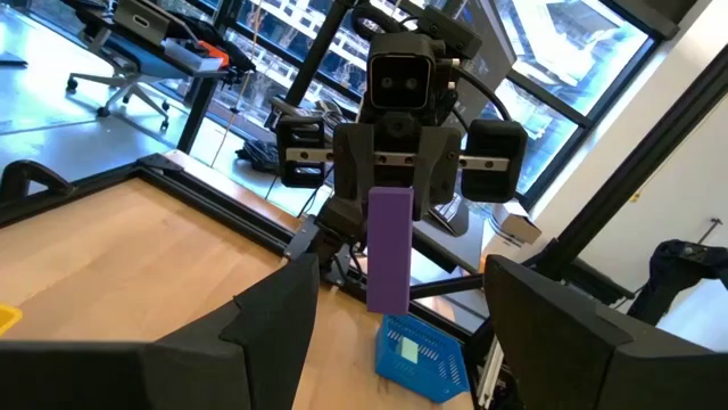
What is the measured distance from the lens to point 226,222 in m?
0.693

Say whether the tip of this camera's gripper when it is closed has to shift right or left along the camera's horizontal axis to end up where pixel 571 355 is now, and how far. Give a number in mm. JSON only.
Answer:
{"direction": "right", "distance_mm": 27}

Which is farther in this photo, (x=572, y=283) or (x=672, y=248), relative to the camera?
(x=572, y=283)

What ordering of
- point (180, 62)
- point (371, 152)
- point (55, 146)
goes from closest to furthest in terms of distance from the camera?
point (371, 152) → point (180, 62) → point (55, 146)

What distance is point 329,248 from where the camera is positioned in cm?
69.7

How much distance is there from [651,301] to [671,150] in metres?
0.326

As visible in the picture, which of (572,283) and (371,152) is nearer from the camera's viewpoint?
(371,152)

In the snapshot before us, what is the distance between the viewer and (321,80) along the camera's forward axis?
3203 mm

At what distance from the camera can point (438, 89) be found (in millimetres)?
287

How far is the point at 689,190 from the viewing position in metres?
2.843

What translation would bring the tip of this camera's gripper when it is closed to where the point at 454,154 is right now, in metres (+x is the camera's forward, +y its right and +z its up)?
(0.159, 0.053, 0.059)

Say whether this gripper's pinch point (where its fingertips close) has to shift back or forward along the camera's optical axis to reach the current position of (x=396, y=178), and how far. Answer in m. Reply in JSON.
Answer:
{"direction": "forward", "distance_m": 0.187}

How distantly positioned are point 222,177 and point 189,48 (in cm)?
132.6

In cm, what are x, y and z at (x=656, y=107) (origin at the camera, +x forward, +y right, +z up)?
(282.7, 225.1, 78.5)

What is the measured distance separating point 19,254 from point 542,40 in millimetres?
3610

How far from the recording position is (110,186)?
61.0 centimetres

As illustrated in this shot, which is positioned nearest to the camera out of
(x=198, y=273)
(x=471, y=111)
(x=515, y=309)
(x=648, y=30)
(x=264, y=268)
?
(x=515, y=309)

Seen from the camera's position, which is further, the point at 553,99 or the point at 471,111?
the point at 553,99

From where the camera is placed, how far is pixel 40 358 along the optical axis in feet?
0.115

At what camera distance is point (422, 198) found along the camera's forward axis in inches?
9.82

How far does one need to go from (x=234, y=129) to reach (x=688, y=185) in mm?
3753

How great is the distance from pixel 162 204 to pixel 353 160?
51.2cm

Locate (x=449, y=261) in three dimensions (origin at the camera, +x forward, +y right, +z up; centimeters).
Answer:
(102.5, 23.0, -14.7)

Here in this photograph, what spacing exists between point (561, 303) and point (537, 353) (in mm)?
12

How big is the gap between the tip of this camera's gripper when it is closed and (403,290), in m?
0.114

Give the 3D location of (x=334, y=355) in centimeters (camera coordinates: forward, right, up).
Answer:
(56.5, -5.0, -22.6)

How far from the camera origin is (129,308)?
17.58 inches
